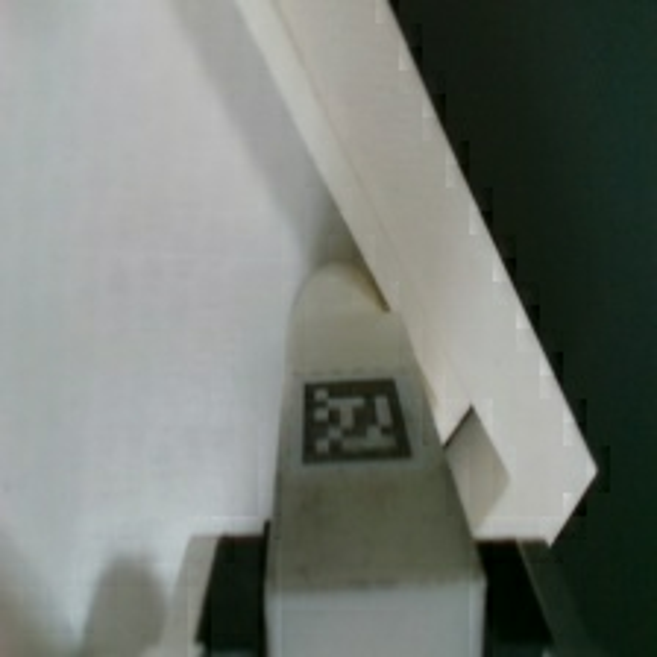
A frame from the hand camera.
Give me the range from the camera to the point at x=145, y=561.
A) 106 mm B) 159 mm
B
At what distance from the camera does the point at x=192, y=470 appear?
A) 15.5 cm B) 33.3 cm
A
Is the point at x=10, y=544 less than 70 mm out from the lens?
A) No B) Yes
A
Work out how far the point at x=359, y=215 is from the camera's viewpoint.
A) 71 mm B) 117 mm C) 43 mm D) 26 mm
B
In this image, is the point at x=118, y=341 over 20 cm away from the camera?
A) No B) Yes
A
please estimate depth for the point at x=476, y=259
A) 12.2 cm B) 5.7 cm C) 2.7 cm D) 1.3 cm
A
